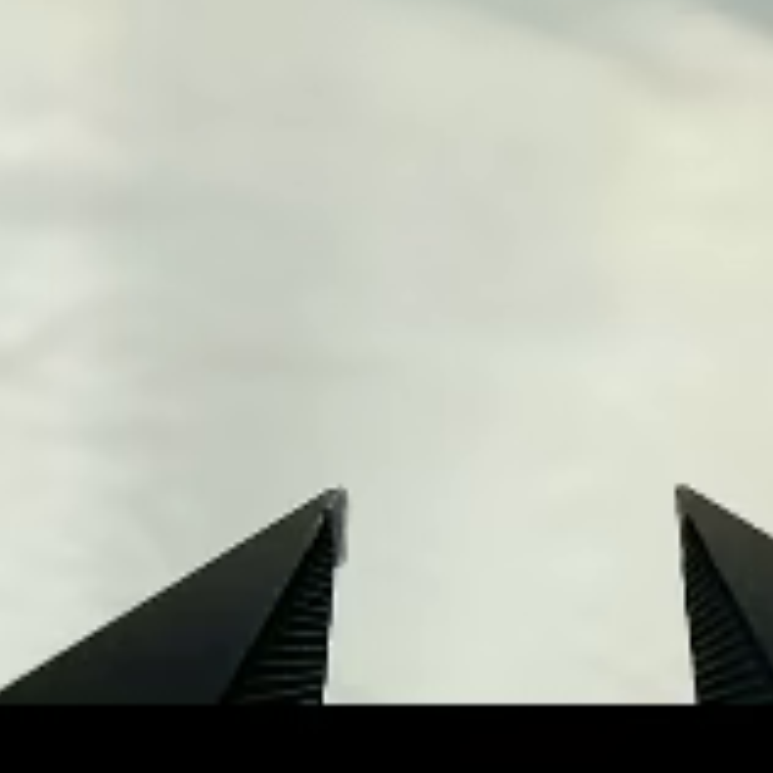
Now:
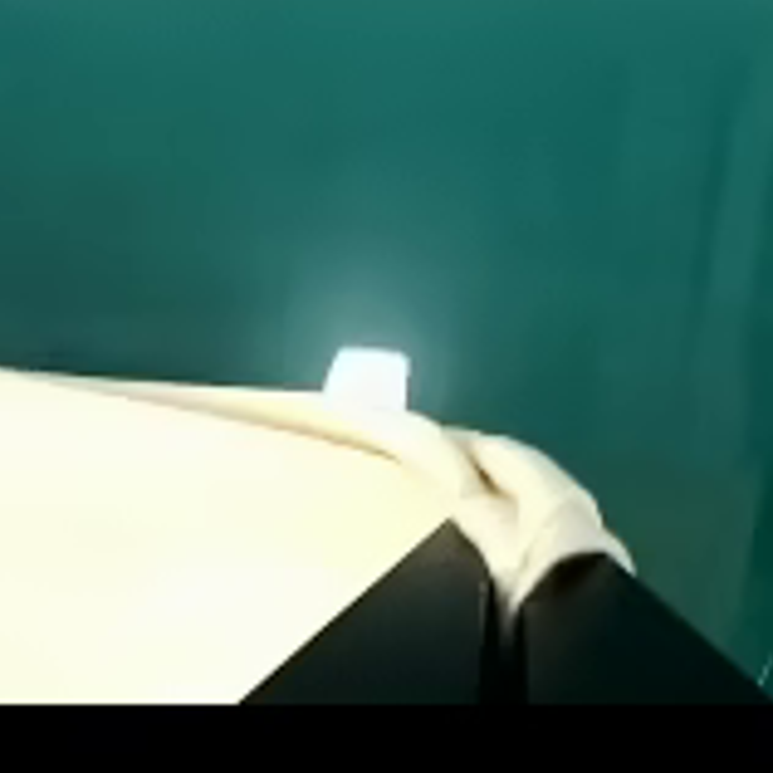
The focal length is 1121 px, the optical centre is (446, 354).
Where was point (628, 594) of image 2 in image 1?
on the gripper
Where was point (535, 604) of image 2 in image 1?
on the gripper
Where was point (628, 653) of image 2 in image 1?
on the gripper
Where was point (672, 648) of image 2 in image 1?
on the gripper
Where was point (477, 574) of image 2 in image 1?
on the gripper
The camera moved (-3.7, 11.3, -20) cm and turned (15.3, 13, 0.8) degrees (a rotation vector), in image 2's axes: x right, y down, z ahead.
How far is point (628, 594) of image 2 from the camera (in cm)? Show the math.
In image 1: it moves with the camera, so can't triangulate
Estimated depth ≈ 12.7 cm
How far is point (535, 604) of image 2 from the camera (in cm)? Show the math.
In image 1: it moves with the camera, so can't triangulate
Estimated depth ≈ 12.9 cm
